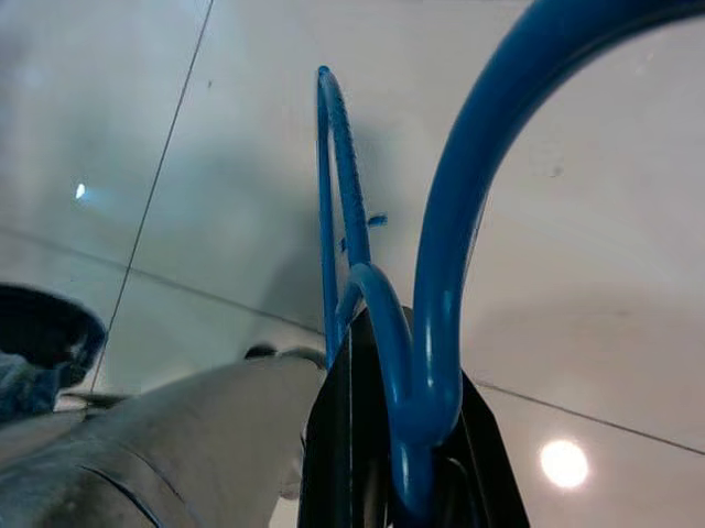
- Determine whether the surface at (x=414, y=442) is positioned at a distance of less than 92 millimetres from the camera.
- Yes
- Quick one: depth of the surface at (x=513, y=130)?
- 64 millimetres
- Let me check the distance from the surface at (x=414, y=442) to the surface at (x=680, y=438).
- 732 millimetres
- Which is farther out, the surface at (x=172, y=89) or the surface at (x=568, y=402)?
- The surface at (x=172, y=89)
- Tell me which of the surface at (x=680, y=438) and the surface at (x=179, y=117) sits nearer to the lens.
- The surface at (x=680, y=438)
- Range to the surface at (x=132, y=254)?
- 770 millimetres
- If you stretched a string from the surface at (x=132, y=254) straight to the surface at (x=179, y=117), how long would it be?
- 259 millimetres
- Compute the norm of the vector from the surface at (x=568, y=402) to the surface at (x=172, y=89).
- 842 millimetres
